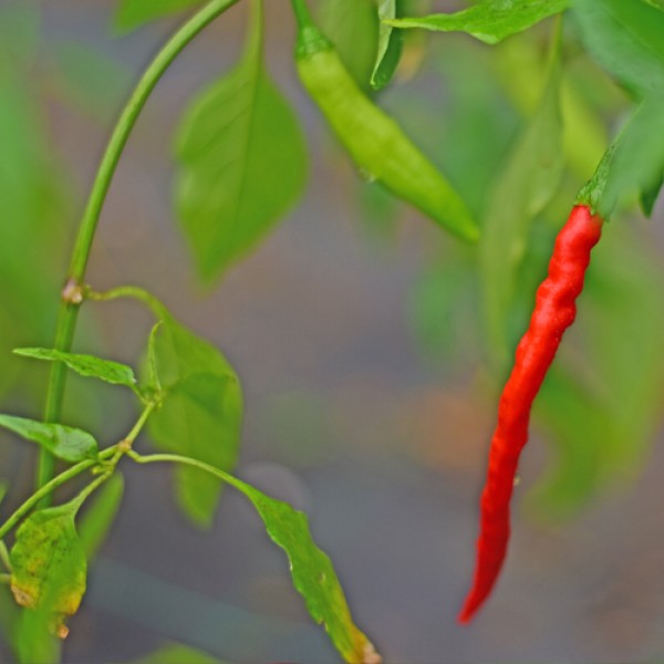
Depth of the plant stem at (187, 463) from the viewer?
0.589 m.
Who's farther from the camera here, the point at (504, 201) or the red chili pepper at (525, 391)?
The point at (504, 201).
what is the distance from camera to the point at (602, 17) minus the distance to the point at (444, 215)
-0.104 m.
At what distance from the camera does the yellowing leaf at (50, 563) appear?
0.546 m.
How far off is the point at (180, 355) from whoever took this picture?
0.626 m.
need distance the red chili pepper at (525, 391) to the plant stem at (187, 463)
0.100 m.
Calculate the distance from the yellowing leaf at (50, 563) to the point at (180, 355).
0.101 m.
